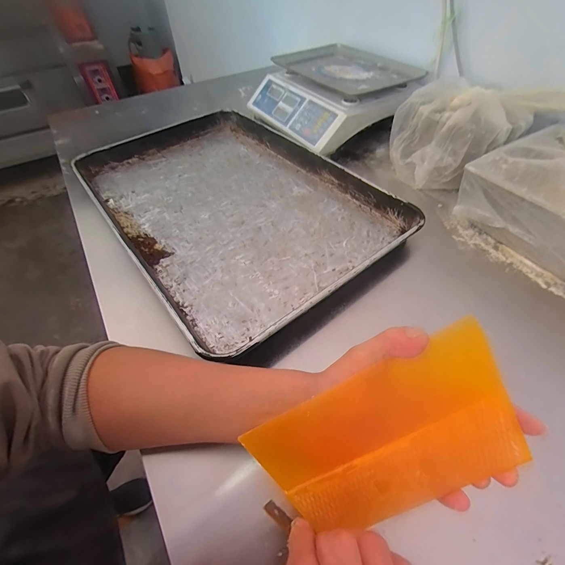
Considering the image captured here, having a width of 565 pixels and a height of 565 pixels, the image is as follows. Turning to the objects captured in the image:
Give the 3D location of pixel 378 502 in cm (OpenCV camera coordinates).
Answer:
(7.3, 16.8, 22.4)

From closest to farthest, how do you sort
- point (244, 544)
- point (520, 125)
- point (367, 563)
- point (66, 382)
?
point (367, 563)
point (66, 382)
point (244, 544)
point (520, 125)

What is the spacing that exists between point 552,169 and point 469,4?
0.443 metres

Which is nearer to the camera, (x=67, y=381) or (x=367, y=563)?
(x=367, y=563)

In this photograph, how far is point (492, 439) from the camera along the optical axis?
0.673ft

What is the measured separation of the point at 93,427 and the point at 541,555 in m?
0.401

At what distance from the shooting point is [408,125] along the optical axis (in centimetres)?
56.9

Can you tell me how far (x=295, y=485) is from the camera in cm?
23.3

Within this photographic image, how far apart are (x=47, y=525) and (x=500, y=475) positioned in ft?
2.044

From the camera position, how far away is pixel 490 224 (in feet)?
1.523

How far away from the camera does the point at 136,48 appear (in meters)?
2.061

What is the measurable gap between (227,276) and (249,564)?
419 mm

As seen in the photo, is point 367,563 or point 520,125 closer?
point 367,563

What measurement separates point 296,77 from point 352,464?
85.5 centimetres

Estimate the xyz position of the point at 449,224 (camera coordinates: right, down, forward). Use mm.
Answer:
(291, -101, 513)

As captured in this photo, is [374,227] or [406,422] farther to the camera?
[374,227]

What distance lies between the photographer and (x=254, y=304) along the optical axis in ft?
1.357

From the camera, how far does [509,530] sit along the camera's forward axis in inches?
10.02

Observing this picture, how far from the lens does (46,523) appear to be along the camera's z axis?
1.497ft

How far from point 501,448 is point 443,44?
75.8cm

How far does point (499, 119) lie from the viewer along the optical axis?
0.470 meters

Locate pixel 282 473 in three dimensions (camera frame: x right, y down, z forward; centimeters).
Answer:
(0.0, 15.3, 23.5)

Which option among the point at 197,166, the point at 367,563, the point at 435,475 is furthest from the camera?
the point at 197,166
